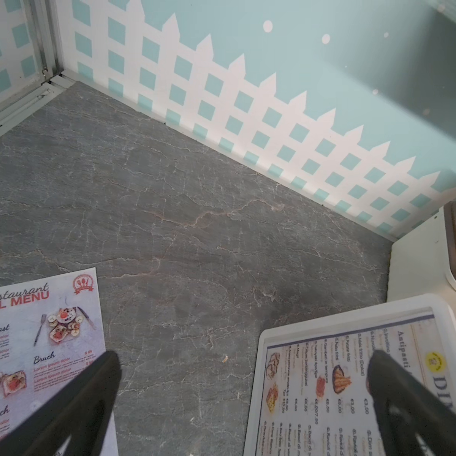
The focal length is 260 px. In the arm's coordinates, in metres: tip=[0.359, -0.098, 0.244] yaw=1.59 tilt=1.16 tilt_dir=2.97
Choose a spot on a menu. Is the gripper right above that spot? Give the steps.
Menu: at (8, 341)
Going straight down, the gripper lands at: (151, 406)
Offset right in the image: about -0.145 m
Offset up in the image: about 0.047 m
Image right, in the arm's axes = (cos(yaw), sin(yaw)) = (cos(1.59), sin(1.59)) = (-0.019, 1.000)
Image up, in the arm's axes = (-sin(yaw), cos(yaw)) = (-1.000, -0.019)
Move = offset right * image right + offset up * image up = -0.145 * (-0.019, 1.000) + 0.047 * (-1.000, -0.019) = (-0.044, -0.146) m
Target = tip + move = (0.359, -0.098) + (-0.044, -0.146) = (0.315, -0.244) m
Distance to move = sqrt((-0.044)^2 + (-0.146)^2) = 0.152 m
Lined up (within 0.02 m)? 0.152 >= 0.02, so no
